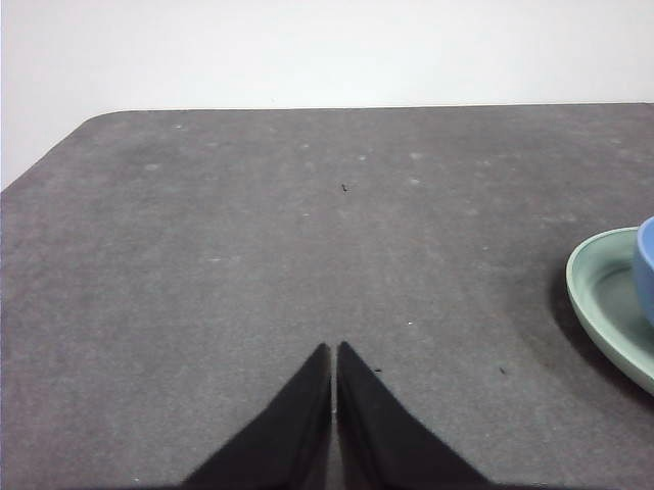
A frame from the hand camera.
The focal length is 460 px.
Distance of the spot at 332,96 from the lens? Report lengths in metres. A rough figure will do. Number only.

0.70

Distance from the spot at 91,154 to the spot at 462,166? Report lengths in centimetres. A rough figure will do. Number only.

43

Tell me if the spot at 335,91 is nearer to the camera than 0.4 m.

no

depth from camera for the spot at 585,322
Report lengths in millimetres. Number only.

281

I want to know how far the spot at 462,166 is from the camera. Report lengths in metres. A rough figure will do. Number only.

0.53

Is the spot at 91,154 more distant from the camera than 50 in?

no

